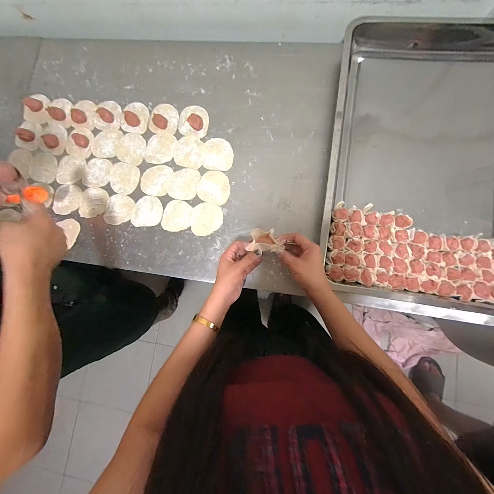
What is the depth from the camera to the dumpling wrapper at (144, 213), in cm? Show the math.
Edges: (132, 211), (163, 211)
Real size across the line of sight ≈ 7.4 cm
Apparent size = 163 - 132 = 31 px
Focal length ≈ 220 px
Depth = focal length × real size / apparent size = 220 × 7.4 / 31 = 52.5 cm
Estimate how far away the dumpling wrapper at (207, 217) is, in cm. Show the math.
Edges: (205, 202), (205, 236)
Real size across the line of sight ≈ 7.9 cm
Apparent size = 236 - 202 = 34 px
Depth = focal length × real size / apparent size = 220 × 7.9 / 34 = 51.1 cm
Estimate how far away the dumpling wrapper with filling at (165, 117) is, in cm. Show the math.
Edges: (164, 103), (164, 134)
Real size across the line of sight ≈ 7.5 cm
Apparent size = 134 - 103 = 31 px
Depth = focal length × real size / apparent size = 220 × 7.5 / 31 = 53.2 cm
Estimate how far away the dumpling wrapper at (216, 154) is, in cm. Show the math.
Edges: (217, 138), (217, 170)
Real size across the line of sight ≈ 7.8 cm
Apparent size = 170 - 138 = 32 px
Depth = focal length × real size / apparent size = 220 × 7.8 / 32 = 53.6 cm
